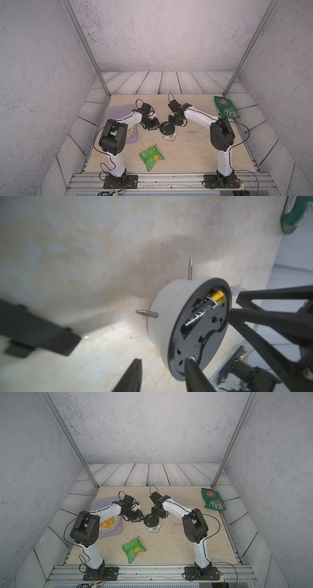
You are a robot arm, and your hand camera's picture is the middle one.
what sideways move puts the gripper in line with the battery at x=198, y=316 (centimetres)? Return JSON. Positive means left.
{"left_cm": -3.7}
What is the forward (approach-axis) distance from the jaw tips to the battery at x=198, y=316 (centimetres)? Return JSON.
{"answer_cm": 2.4}
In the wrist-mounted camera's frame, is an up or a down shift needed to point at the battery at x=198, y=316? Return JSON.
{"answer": "up"}
